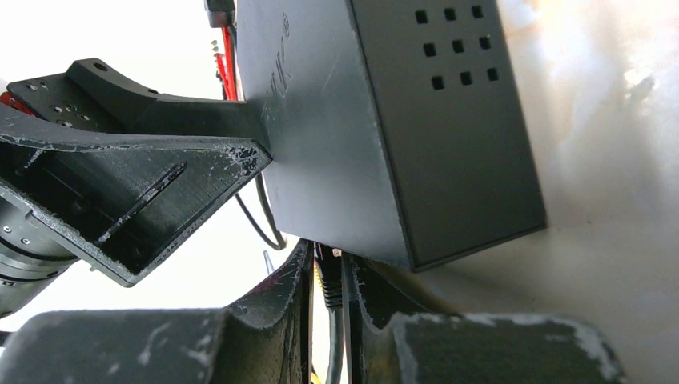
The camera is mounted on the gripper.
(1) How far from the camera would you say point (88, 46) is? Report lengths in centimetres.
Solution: 58.1 centimetres
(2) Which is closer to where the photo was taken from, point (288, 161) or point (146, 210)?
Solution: point (288, 161)
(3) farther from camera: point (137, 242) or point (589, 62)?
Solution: point (137, 242)
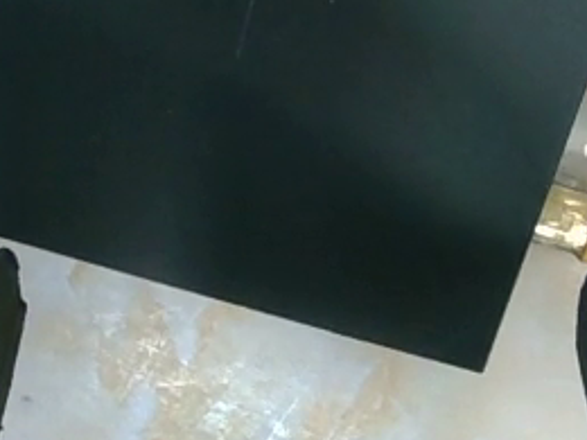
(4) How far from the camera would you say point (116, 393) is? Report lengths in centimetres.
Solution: 19.9 centimetres
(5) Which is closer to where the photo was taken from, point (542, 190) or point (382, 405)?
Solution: point (542, 190)
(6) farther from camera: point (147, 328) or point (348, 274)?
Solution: point (147, 328)
